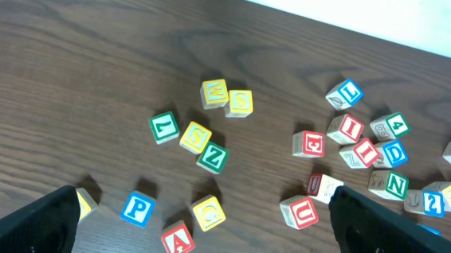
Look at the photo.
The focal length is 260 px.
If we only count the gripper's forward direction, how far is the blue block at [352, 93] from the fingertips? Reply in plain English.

About 264 mm.

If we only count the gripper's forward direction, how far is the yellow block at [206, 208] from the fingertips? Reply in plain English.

About 146 mm.

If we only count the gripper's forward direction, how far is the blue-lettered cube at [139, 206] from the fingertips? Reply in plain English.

About 140 mm.

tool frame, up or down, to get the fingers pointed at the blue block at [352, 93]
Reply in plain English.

For pointing at the blue block at [352, 93], the required vertical shift in the gripper's frame is down.

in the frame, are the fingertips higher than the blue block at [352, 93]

No.

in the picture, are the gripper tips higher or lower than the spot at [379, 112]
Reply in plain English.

The gripper tips are lower in the picture.

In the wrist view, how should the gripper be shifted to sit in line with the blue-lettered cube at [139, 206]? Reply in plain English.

I'd say 70 mm left and 152 mm down.

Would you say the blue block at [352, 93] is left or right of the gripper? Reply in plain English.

Right, as far as I can tell.

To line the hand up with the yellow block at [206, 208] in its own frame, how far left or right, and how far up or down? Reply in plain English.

It's 5 mm right and 161 mm down in the gripper's frame.

